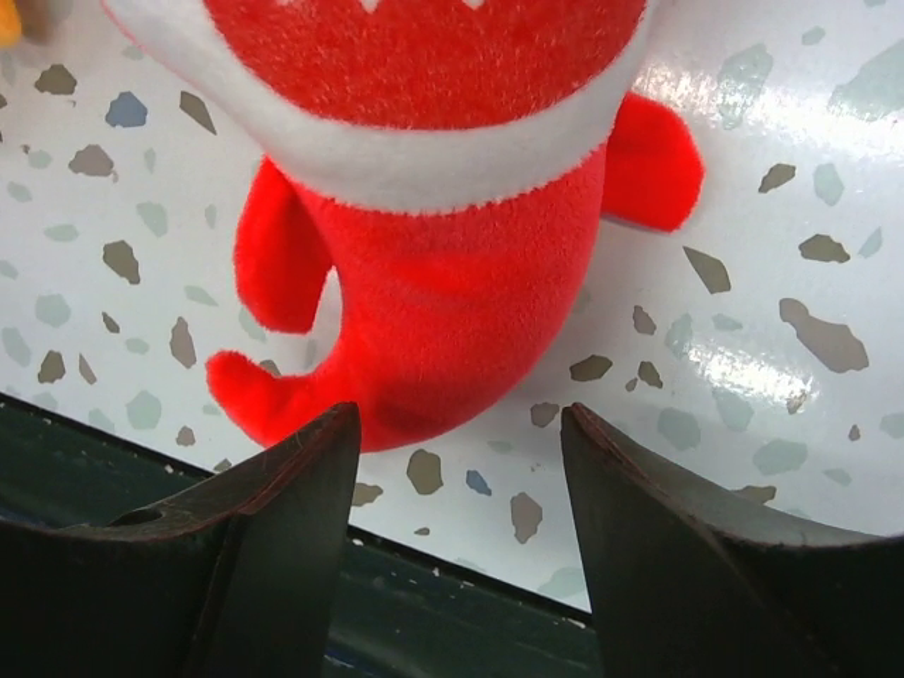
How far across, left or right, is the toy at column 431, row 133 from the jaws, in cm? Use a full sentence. The lateral move that lines the hand up with the toy at column 431, row 133 is 0.4 cm left.
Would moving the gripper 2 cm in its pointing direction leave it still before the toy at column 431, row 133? No.
